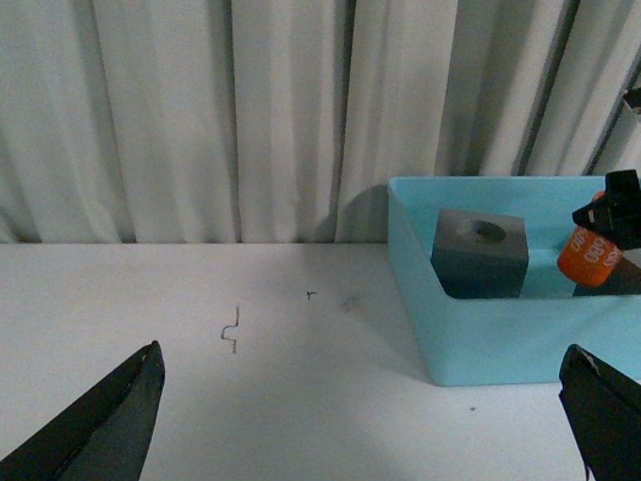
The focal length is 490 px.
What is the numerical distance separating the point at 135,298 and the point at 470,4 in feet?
1.52

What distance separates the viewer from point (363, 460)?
368mm

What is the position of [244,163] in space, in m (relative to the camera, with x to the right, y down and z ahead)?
(-0.088, -0.088, 0.559)

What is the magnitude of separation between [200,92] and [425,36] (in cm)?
23.8

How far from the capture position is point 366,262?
601mm

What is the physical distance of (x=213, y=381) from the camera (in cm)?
43.0

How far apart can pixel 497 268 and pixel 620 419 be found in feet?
1.31

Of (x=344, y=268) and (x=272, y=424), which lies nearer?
(x=272, y=424)

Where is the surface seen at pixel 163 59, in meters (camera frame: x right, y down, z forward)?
(-0.158, -0.182, 0.487)

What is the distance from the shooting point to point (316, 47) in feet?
1.63

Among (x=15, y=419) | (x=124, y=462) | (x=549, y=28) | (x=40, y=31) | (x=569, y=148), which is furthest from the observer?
(x=569, y=148)

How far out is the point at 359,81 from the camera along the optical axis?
0.51 m

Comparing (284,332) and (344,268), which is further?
(344,268)

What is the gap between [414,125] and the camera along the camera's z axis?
1.790 ft

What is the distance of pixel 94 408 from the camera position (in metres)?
0.08

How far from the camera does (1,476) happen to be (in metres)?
0.06

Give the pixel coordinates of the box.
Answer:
(529, 327)

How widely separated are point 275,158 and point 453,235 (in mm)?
213
